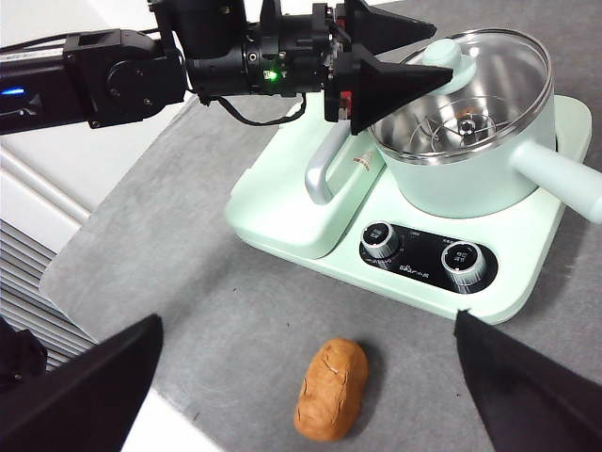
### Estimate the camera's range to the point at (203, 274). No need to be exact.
It's about 61 cm away.

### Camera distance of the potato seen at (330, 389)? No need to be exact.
37 cm.

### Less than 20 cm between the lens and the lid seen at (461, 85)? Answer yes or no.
No

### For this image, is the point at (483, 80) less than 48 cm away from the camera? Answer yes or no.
Yes

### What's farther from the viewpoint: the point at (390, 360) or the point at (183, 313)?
That would be the point at (183, 313).

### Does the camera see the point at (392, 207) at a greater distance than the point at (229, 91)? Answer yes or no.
Yes

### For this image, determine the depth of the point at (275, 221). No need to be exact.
The point at (275, 221) sits about 47 cm away.

